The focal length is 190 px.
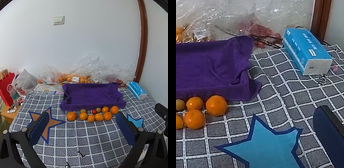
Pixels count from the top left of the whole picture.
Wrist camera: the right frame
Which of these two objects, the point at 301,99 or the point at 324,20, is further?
the point at 324,20

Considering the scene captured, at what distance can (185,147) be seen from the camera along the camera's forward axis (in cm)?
31.4

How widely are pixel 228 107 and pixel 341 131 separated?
0.335 metres

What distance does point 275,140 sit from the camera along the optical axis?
352 millimetres

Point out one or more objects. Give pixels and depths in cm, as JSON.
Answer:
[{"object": "blue tissue box", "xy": [307, 55], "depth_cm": 47.3}, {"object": "purple towel", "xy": [181, 68], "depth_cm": 48.3}]

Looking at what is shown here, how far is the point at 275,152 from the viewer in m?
0.333

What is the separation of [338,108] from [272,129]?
17.1 cm

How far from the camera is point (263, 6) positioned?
0.680 m

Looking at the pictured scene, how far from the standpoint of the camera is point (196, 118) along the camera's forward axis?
0.347 meters

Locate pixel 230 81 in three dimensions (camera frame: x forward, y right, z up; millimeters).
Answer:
(457, -73, 5)

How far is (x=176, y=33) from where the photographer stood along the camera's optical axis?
0.576m

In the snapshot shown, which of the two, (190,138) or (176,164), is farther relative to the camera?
(190,138)

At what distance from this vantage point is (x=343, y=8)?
0.625m

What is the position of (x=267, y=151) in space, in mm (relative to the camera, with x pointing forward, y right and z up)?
(334, 16, -125)

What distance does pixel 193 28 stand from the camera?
573mm

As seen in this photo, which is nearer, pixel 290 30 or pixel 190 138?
pixel 190 138

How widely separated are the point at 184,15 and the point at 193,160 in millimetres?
485

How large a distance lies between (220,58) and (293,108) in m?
0.251
